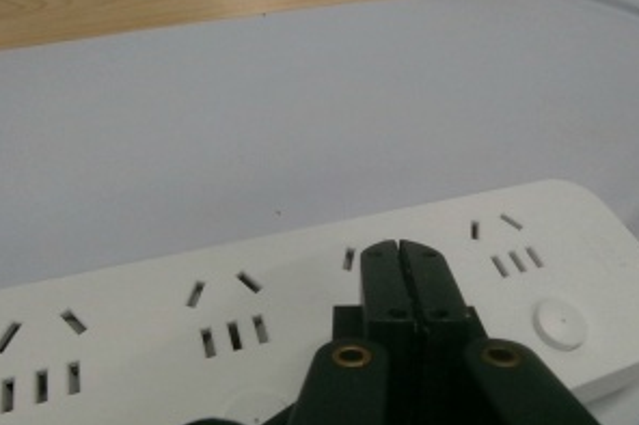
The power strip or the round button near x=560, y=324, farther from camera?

The round button.

